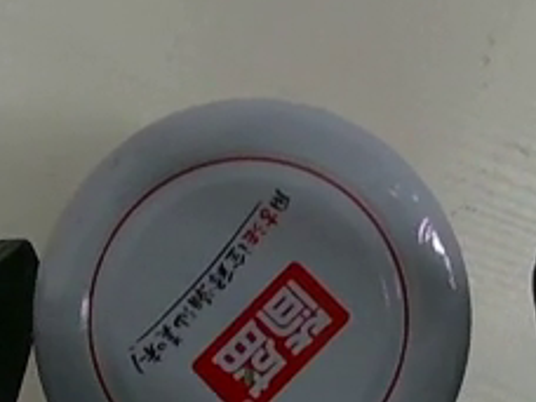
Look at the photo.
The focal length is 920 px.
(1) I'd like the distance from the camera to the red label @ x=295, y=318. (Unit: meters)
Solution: 0.125
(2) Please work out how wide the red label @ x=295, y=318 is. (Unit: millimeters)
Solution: 11
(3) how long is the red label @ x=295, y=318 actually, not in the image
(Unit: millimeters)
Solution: 20
